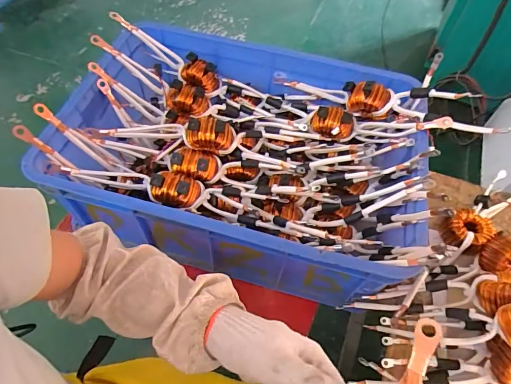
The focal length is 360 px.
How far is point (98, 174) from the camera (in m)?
0.560
